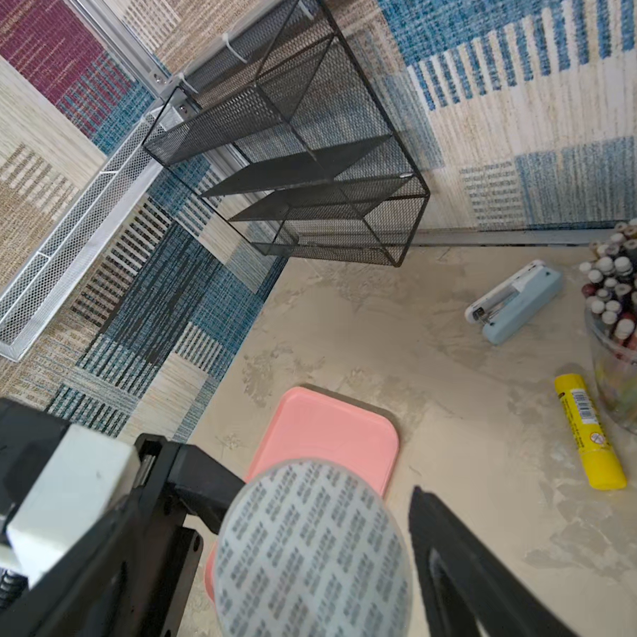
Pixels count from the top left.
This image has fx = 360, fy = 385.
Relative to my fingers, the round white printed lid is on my right.
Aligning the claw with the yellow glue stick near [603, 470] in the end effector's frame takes 28 centimetres right and 17 centimetres down.
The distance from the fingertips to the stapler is 45 centimetres.
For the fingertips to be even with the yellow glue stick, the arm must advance 16 centimetres.
